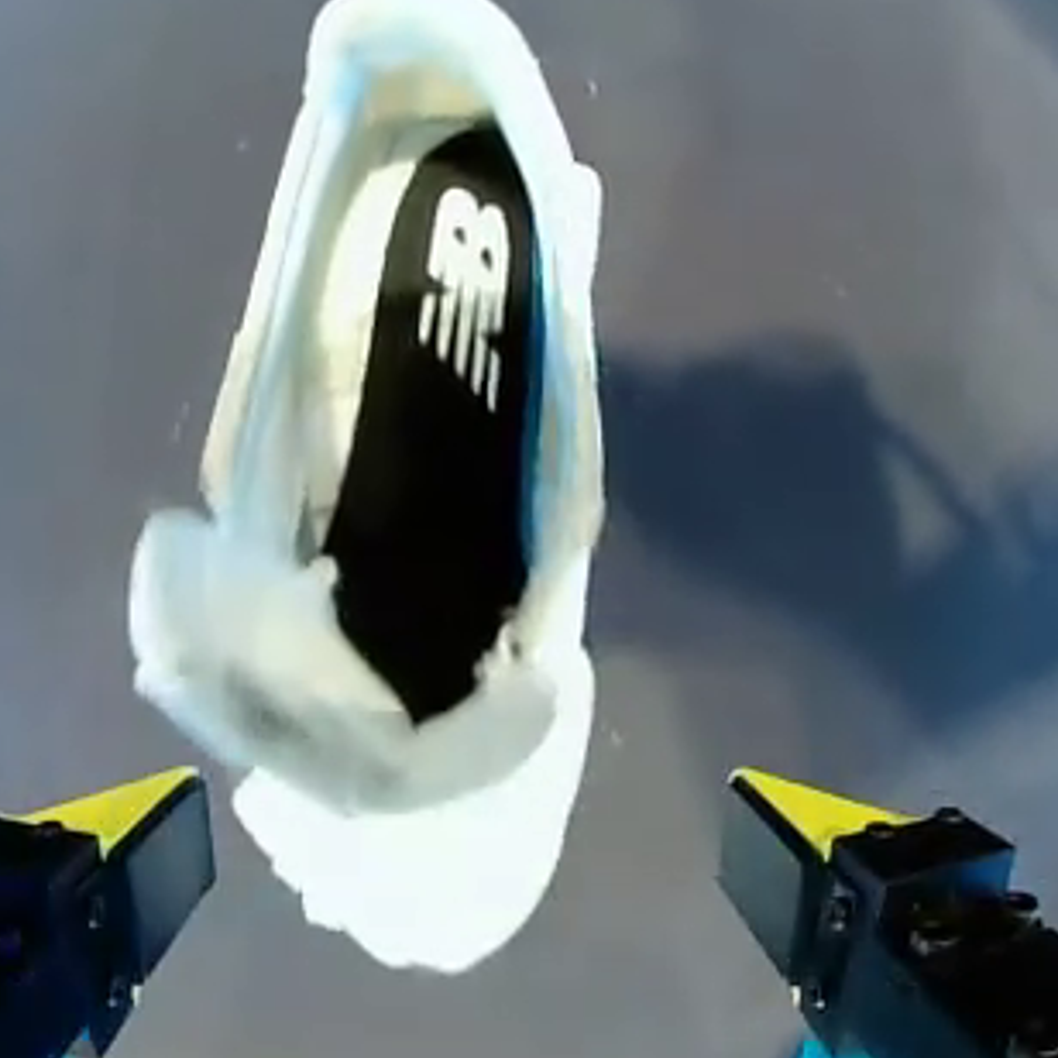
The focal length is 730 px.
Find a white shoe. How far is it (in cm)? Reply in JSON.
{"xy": [386, 386], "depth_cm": 19.7}
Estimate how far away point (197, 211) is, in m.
0.241
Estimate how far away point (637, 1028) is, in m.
0.263
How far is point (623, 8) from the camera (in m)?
0.224
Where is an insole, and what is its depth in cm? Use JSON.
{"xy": [462, 259], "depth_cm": 19.2}
